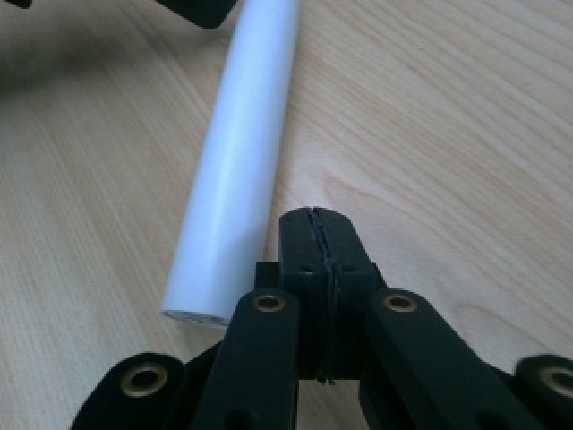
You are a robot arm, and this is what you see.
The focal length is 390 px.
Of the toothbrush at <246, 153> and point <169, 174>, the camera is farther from point <169, 174>.
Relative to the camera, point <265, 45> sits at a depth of 14 cm.
